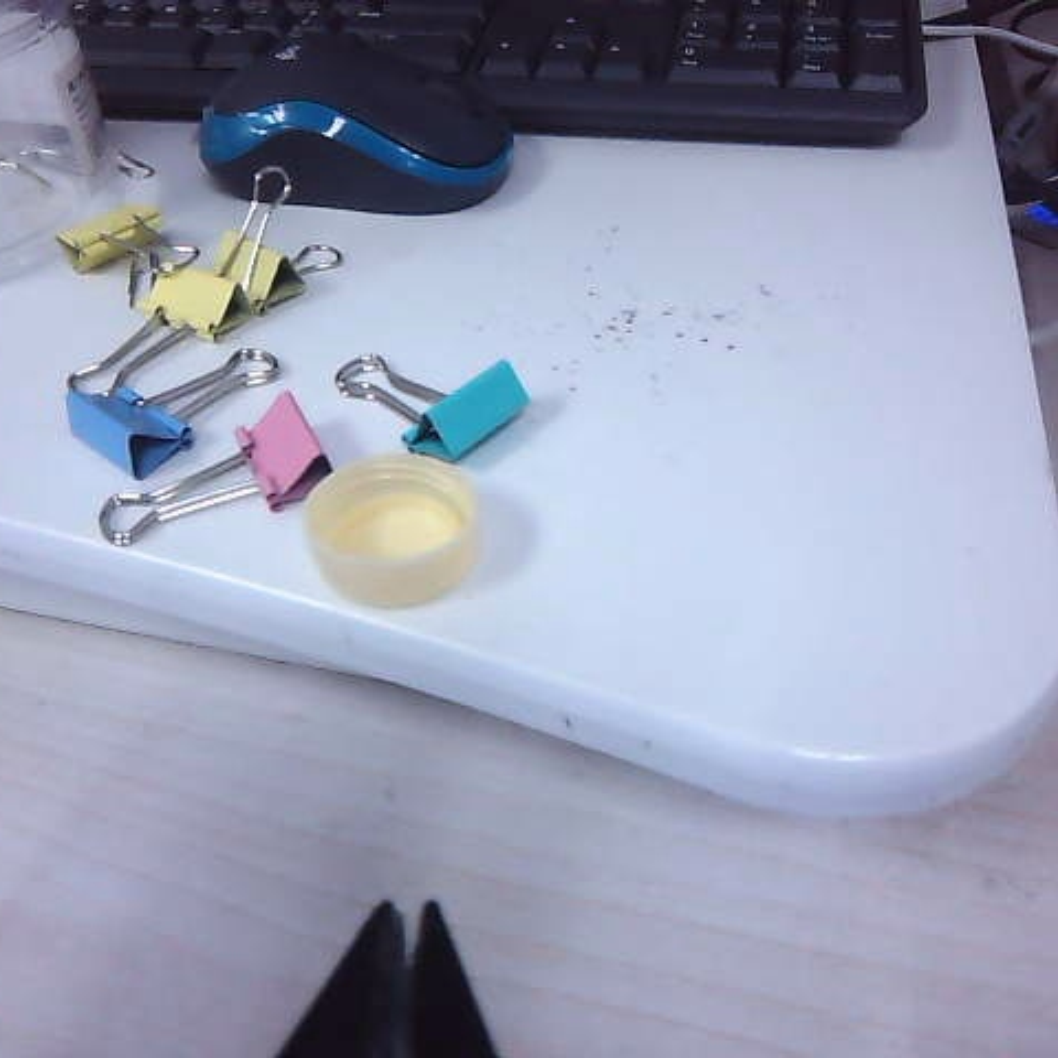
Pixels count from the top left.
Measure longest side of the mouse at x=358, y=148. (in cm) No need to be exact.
9 cm end to end.
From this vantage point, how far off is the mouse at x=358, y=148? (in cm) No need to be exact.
Estimated at 29 cm.
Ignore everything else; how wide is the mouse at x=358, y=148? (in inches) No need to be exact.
Close to 2 in.
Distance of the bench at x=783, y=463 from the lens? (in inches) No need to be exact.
Close to 9 in.
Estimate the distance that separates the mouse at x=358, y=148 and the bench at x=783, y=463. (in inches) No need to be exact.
Estimated: 6 in.
